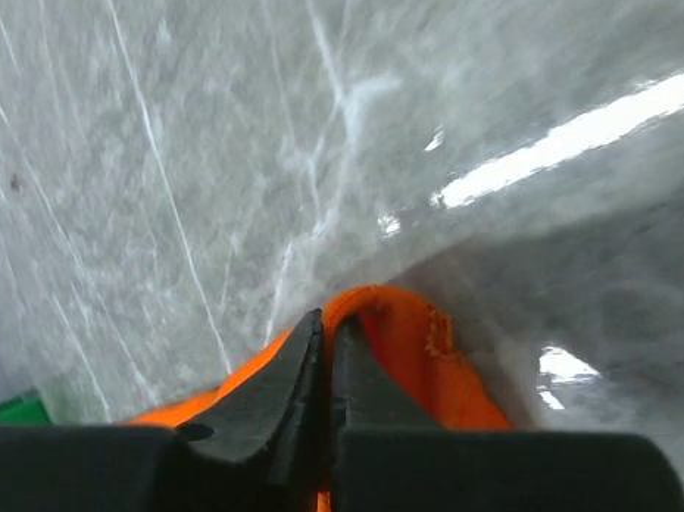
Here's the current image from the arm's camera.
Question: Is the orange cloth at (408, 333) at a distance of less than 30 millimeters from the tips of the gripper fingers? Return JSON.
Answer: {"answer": true}

